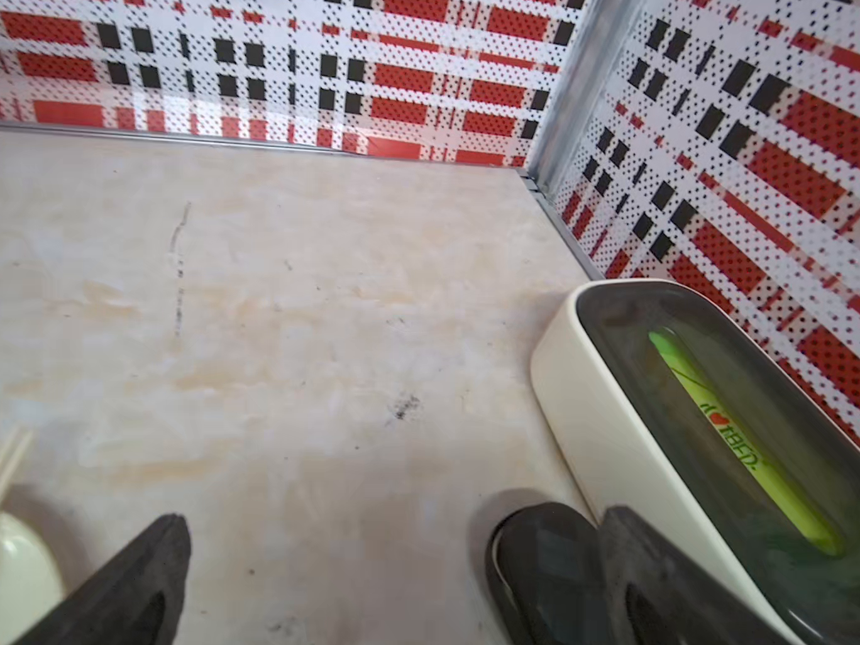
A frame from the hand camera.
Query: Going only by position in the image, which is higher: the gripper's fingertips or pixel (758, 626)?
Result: The gripper's fingertips are higher in the image.
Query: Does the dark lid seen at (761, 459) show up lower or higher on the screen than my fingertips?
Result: The dark lid seen at (761, 459) is higher in the 2D image.
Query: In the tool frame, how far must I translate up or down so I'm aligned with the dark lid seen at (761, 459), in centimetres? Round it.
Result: It's 7 cm down.
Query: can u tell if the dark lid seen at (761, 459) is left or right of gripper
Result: Right, I think.
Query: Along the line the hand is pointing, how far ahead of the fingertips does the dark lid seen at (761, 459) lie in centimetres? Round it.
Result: Still 10 cm.
